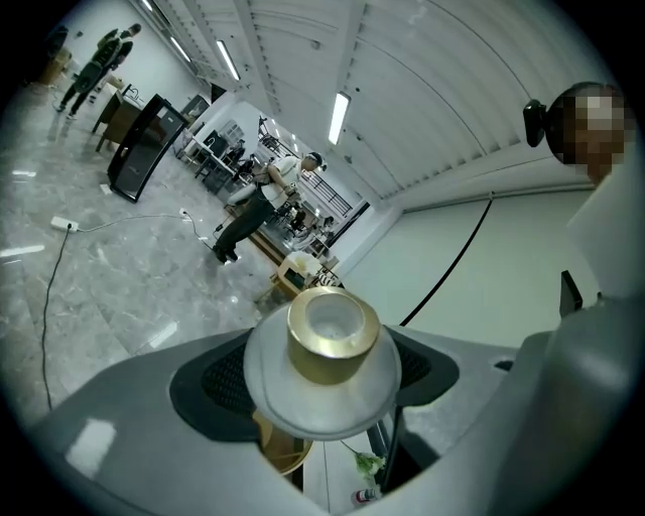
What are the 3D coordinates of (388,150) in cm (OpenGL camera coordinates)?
(111.6, 171.9, -210.0)

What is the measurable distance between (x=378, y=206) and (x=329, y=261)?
6.308 feet

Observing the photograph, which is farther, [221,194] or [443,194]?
[221,194]

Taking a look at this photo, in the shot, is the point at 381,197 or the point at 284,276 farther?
the point at 381,197

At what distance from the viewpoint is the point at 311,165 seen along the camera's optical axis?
169.2 centimetres

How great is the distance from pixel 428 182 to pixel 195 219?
3.574 metres

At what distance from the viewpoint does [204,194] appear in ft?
9.533

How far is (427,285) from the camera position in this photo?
44.86 inches

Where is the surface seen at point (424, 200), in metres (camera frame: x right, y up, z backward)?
(1.610, 0.850, -2.016)

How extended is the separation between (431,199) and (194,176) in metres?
5.286

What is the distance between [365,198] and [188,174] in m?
4.622

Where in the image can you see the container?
(320, 356)

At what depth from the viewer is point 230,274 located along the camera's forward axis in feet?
5.622

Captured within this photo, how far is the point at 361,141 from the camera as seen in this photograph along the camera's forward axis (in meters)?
2.386

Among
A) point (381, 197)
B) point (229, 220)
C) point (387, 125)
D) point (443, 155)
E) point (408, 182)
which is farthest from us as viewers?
point (381, 197)

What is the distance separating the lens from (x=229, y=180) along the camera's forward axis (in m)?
3.560

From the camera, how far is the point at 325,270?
2.406 m

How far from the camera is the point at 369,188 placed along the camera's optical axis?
3624 mm
